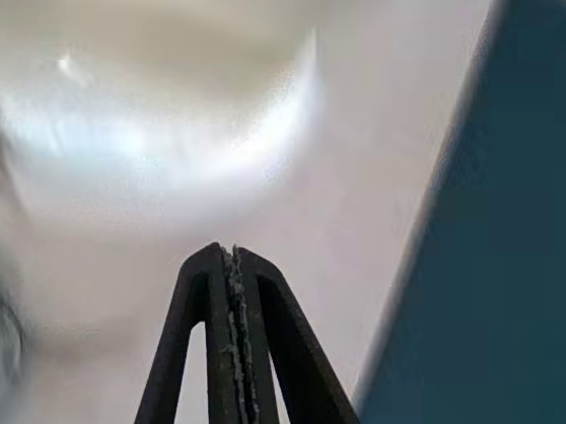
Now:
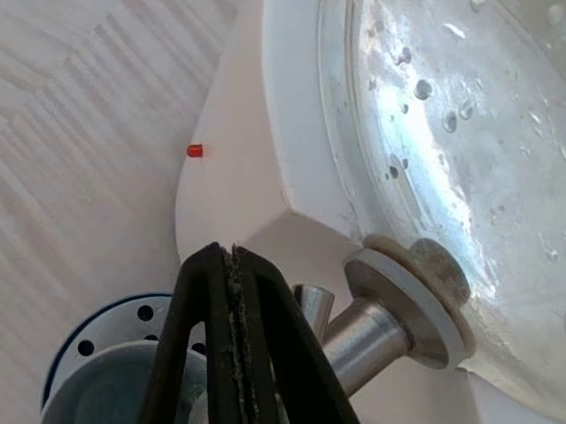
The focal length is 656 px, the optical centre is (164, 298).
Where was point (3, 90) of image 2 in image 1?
out of view
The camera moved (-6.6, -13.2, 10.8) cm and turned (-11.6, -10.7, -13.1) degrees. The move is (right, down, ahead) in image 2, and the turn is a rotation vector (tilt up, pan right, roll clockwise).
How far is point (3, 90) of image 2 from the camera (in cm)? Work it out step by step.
Match in image 1: out of view, so can't triangulate
Depth by eye ≈ 38.2 cm
